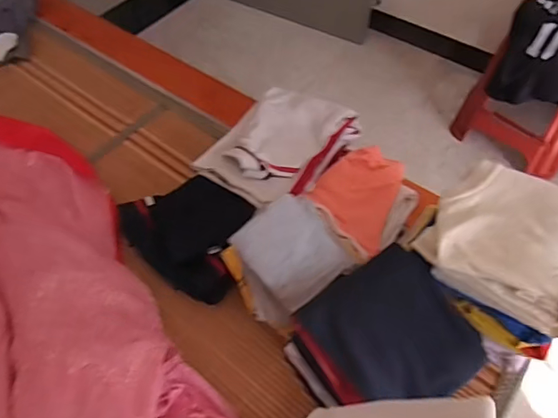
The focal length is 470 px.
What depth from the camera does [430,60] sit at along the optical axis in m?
1.94

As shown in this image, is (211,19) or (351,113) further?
(211,19)

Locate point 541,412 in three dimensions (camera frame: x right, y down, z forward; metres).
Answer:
(0.667, 0.519, 1.209)

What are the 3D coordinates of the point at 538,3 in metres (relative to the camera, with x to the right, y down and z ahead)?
(0.742, -0.588, 1.358)

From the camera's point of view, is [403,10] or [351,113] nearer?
[351,113]

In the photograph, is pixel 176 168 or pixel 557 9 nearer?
pixel 176 168

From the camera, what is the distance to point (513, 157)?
1.58 metres

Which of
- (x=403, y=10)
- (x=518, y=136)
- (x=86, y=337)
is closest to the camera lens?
(x=86, y=337)

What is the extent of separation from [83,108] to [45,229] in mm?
352

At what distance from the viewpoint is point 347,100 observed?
1.85 metres

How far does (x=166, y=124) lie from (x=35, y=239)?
369mm

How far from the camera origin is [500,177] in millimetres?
669

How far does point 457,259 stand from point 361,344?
0.17m

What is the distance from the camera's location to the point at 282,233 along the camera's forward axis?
66.6 cm

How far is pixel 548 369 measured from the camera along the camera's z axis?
120.9cm

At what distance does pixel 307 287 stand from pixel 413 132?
123.9 cm

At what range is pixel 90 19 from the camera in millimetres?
1399

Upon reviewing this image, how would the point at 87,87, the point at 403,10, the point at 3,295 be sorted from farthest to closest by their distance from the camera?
1. the point at 403,10
2. the point at 87,87
3. the point at 3,295

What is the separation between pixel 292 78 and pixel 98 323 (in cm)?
142.8

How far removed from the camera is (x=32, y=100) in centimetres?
108.2

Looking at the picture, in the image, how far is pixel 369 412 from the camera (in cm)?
42.3

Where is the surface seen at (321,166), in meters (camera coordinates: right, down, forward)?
(0.084, -0.085, 0.942)

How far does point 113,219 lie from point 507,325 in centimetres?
68.9
